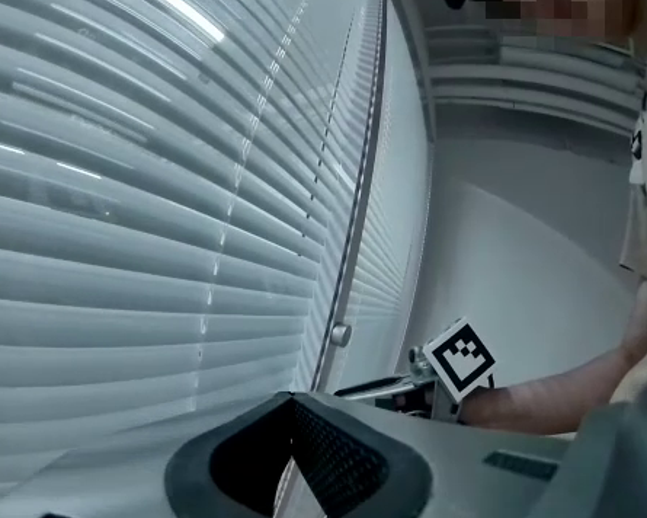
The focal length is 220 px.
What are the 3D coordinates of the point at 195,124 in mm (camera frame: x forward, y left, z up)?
(120, 80, 92)

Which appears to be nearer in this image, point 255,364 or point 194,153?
point 194,153

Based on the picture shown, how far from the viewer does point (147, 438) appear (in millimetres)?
96

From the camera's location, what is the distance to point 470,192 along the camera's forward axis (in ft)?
5.120

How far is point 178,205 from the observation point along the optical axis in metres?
0.119

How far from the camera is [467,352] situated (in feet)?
0.648

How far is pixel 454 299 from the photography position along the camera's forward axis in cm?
145.7

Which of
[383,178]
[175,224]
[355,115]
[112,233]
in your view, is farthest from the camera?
[383,178]

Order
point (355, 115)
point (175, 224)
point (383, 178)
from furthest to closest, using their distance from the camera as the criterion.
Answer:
point (383, 178)
point (355, 115)
point (175, 224)

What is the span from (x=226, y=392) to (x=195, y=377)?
43mm

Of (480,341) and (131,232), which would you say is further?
(480,341)

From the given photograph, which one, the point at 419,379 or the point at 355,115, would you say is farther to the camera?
the point at 355,115

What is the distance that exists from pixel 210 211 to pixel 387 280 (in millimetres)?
600

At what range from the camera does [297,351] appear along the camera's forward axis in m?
0.264

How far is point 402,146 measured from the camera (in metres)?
0.677

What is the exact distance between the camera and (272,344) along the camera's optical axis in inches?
8.61

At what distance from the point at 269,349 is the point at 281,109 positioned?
0.242 metres

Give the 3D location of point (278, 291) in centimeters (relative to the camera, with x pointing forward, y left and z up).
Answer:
(21.8, 4.6, -3.3)

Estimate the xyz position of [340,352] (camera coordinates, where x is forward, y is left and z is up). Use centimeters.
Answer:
(39.8, -3.7, -17.9)

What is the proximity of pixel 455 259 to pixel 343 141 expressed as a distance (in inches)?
60.13

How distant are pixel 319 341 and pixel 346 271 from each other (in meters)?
0.097

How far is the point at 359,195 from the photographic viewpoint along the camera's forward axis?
29.9 centimetres

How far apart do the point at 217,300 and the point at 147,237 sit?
0.070 metres
